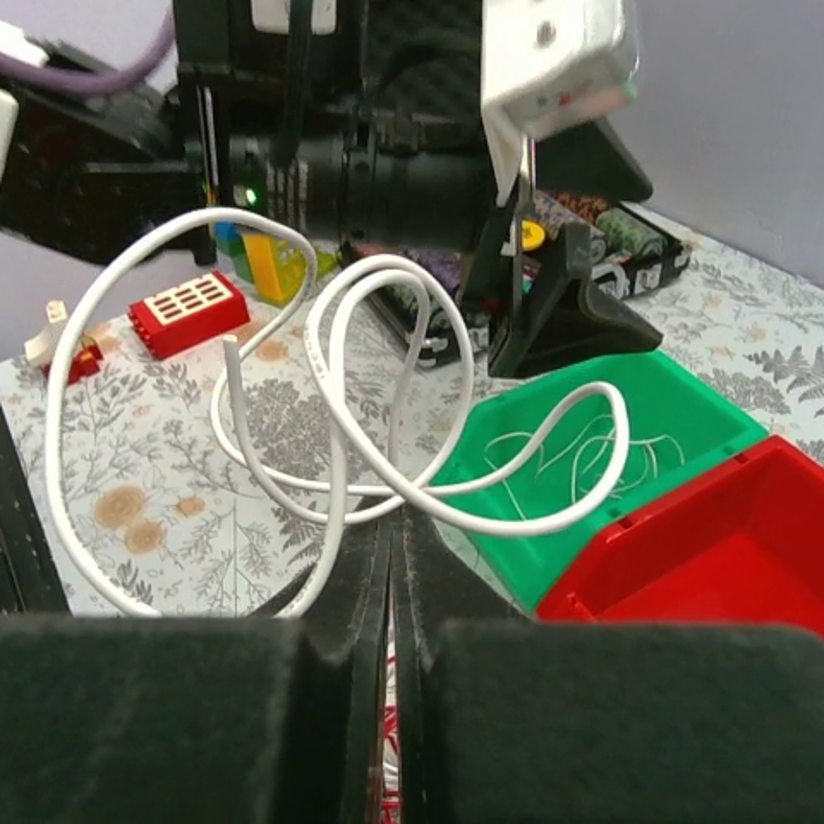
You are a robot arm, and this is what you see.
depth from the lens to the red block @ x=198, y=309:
63.7 cm
